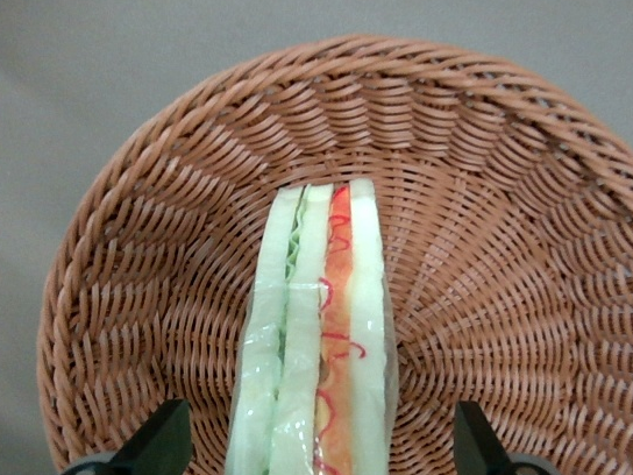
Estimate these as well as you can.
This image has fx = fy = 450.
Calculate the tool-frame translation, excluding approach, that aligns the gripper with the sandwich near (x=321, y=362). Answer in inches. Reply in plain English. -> Jog 0.0 inches to the left and 0.8 inches up.
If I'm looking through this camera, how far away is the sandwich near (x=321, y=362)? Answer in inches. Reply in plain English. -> 6.0 inches, roughly.
